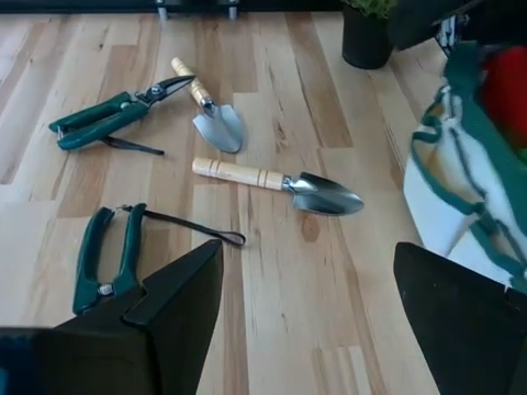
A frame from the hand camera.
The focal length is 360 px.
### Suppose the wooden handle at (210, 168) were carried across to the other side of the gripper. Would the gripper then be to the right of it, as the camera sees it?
no

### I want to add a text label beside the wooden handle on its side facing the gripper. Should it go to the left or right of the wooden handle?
right

